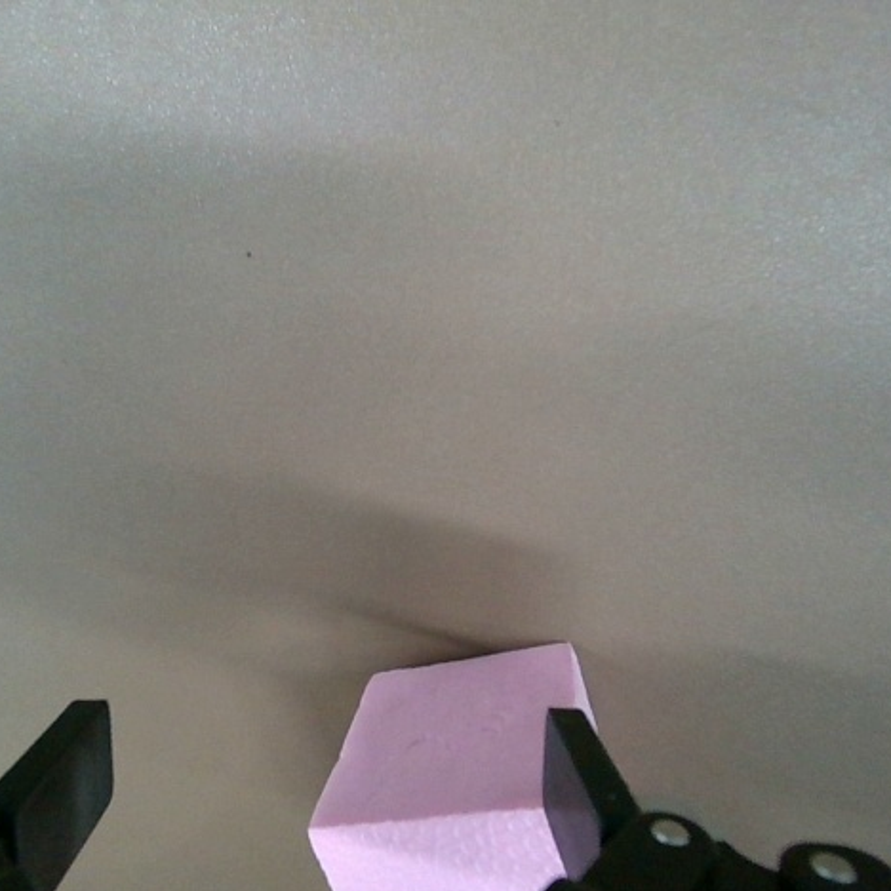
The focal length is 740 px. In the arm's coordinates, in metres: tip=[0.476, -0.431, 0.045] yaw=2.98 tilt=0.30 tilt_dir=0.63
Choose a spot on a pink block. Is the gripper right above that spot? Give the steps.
Pink block: pixel (431, 823)
Going straight down, the gripper lands at: (377, 629)
Gap right in the picture ≈ 0.025 m
Gap up in the picture ≈ -0.008 m
Picture right, in the arm's axes = (cos(yaw), sin(yaw)) = (cos(2.98), sin(2.98)) = (-0.987, 0.161)
Picture up, in the arm's axes = (-sin(yaw), cos(yaw)) = (-0.161, -0.987)
Move = gap right · picture right + gap up · picture up = 0.025 · (-0.987, 0.161) + (-0.008) · (-0.161, -0.987) = (-0.023, 0.012) m
Goal = tip + move = (0.476, -0.431) + (-0.023, 0.012) = (0.453, -0.419) m
Distance to move = √((-0.023)² + 0.012²) = 0.026 m
Lined up (within 0.02 m)? 0.026 ≥ 0.02, so no
